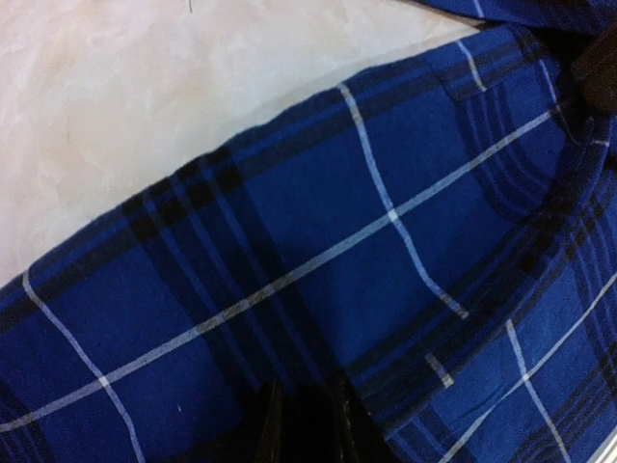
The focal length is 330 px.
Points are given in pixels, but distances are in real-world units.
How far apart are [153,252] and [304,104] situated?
6.7 centimetres

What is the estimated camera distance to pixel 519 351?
11.1 centimetres

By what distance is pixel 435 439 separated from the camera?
107mm

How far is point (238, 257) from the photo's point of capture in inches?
3.98

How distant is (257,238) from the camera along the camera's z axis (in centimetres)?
10.2

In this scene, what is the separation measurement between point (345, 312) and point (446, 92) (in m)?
0.093

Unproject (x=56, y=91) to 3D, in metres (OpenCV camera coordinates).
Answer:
(-0.110, -0.060, 0.107)

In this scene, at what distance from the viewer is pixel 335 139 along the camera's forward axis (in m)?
0.104

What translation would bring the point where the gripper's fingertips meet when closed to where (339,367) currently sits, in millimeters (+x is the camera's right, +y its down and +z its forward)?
(11, -6, 9)

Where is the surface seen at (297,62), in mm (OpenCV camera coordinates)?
(-4, -68, 124)

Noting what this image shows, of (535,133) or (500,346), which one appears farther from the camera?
(535,133)

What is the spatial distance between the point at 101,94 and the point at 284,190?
3.54 inches

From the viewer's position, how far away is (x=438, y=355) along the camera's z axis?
0.105 metres

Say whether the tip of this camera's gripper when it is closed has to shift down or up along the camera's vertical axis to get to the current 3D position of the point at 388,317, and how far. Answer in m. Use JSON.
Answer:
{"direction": "up", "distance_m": 0.021}

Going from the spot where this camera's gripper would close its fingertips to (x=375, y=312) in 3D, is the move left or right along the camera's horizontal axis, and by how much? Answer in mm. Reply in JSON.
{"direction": "right", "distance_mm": 24}

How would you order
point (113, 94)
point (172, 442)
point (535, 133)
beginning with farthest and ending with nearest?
point (535, 133)
point (113, 94)
point (172, 442)

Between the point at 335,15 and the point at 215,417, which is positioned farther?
the point at 335,15

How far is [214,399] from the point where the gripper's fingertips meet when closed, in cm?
3.2

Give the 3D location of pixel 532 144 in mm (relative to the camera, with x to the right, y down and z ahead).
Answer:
(111, -40, 131)

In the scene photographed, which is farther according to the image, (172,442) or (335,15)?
(335,15)

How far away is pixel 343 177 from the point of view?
0.108 meters

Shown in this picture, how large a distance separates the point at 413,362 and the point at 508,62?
0.468 ft

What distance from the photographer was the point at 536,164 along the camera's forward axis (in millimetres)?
130

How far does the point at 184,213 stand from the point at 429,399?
10.6cm

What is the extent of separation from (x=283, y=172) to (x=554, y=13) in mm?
188

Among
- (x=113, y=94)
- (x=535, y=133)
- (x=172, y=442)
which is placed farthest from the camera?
(x=535, y=133)

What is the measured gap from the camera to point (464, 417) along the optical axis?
0.109 m
